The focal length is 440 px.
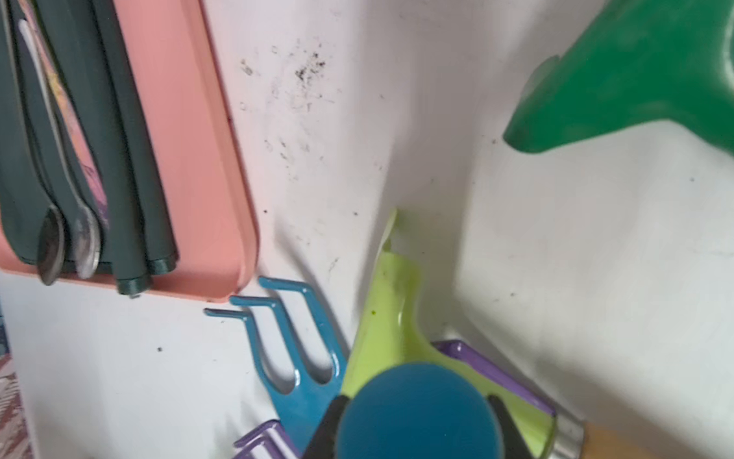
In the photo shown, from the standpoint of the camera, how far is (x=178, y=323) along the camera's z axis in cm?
31.5

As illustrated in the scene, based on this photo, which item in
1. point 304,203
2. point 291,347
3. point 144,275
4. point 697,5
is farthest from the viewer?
point 144,275

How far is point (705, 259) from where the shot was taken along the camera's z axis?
11.9 centimetres

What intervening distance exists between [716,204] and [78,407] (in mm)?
552

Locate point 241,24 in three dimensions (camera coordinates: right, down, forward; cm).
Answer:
(-5.6, -8.7, 19.4)

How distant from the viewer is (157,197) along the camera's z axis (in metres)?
0.26

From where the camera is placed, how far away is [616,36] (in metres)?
0.08

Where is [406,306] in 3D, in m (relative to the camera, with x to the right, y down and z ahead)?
(0.014, 0.023, 0.149)

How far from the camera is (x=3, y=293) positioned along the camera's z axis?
520mm

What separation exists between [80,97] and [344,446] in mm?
294

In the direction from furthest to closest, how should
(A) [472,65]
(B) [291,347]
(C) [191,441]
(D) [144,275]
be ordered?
1. (C) [191,441]
2. (D) [144,275]
3. (B) [291,347]
4. (A) [472,65]

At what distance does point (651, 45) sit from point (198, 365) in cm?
31.1

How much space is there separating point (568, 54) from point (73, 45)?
29.2cm

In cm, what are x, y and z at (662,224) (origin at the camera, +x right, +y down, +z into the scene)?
(8.8, -0.1, 12.2)

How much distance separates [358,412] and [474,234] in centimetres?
9.9

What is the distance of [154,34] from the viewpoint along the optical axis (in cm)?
22.8

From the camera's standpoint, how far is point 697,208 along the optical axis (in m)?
0.12

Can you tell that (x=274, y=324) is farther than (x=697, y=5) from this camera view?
Yes

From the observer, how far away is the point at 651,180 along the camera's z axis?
12.0 cm

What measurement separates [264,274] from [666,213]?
0.612ft

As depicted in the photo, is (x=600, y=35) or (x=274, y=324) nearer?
(x=600, y=35)

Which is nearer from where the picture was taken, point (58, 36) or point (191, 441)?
point (58, 36)

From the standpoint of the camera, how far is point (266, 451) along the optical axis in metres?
0.30
